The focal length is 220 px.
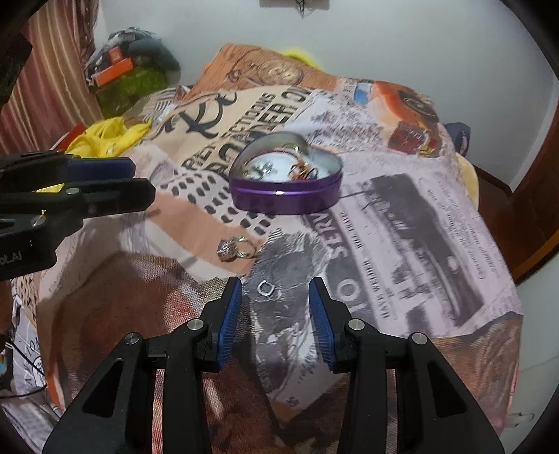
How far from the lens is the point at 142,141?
251 millimetres

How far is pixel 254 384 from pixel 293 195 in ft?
0.45

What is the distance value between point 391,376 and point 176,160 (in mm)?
283

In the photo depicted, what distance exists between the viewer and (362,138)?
0.28 meters

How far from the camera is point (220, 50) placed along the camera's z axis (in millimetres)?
515

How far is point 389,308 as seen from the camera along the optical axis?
122mm

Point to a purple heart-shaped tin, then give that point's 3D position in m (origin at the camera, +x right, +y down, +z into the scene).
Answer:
(287, 200), at (0.012, -0.024, 0.175)

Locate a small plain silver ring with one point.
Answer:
[267, 288]

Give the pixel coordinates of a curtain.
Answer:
[52, 87]

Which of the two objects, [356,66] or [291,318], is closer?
[291,318]

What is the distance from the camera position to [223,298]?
9.9 centimetres

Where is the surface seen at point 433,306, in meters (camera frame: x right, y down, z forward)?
(0.115, 0.054, 0.116)

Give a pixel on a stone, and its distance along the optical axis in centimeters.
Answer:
[233, 250], 16.1 centimeters

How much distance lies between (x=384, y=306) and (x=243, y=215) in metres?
0.14

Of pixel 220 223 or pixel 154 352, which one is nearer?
pixel 154 352

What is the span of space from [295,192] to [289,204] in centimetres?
1.3

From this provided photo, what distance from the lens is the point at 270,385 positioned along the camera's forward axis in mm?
100

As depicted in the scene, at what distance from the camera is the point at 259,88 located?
32.5 cm

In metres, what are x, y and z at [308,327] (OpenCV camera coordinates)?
(0.022, 0.060, 0.124)

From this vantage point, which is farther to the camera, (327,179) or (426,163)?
(426,163)

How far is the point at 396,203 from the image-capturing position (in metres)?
0.18
